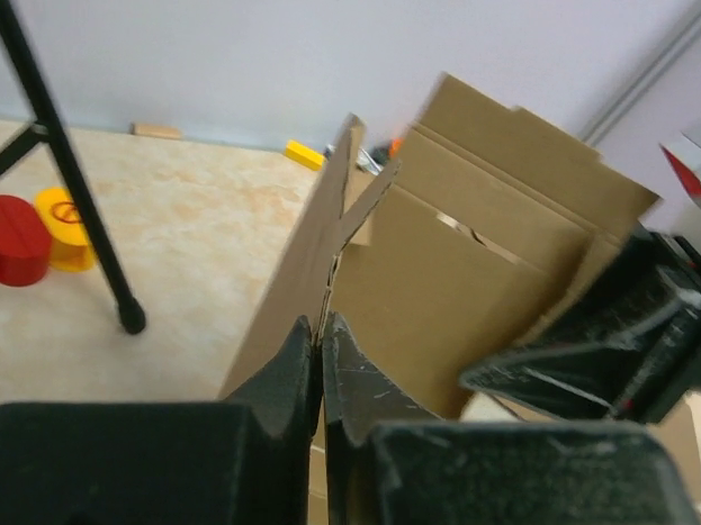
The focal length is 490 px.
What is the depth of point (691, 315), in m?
0.216
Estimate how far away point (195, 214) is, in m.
0.475
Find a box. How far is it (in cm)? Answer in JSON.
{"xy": [503, 220], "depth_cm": 26.0}
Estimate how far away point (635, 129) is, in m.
0.882
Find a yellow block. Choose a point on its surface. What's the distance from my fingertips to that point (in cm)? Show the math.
Where the fingertips would meet: pixel (320, 324), depth ≈ 14.9 cm
Yellow block: pixel (72, 252), depth ≈ 36.0 cm
Ahead = object depth - fingertip depth = 36.0 - 14.9 = 21.1 cm
Right of the fingertips ≈ -18.5 cm
Down from the fingertips ≈ -2.6 cm
Distance = √(ahead² + right² + down²) = √(21.1² + (-18.5)² + (-2.6)²) = 28.2 cm
